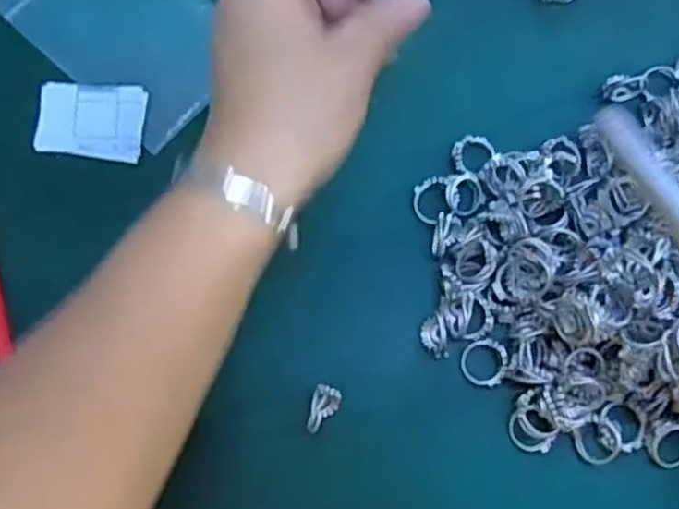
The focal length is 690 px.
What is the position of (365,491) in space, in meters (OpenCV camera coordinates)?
(0.013, 0.109, 0.322)

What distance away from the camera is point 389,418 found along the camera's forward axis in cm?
32.9

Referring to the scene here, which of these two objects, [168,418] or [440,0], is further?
[440,0]

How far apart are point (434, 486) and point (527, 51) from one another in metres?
0.226

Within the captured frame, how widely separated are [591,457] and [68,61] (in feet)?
1.068

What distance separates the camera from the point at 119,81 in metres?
0.366

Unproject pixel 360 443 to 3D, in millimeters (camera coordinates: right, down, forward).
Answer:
(11, 88, 327)

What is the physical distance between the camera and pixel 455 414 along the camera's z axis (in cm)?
32.7

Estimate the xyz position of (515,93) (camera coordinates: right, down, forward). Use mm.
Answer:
(93, -84, 353)

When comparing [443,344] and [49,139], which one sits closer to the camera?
[443,344]

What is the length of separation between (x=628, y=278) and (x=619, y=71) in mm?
118

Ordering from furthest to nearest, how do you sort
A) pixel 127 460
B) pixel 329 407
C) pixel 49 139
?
pixel 49 139 → pixel 329 407 → pixel 127 460

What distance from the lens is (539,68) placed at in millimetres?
355

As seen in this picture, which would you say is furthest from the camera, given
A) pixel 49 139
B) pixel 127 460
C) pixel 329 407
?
pixel 49 139

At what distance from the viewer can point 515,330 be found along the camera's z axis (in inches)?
12.77

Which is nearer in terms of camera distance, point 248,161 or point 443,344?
point 248,161

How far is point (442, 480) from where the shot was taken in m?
0.322

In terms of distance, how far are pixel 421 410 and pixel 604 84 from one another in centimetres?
19.2

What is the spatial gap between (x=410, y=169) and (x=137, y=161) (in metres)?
0.137

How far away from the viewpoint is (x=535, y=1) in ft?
1.193

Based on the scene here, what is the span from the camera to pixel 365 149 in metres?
0.349

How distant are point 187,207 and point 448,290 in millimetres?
131

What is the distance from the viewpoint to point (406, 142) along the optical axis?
0.348 metres
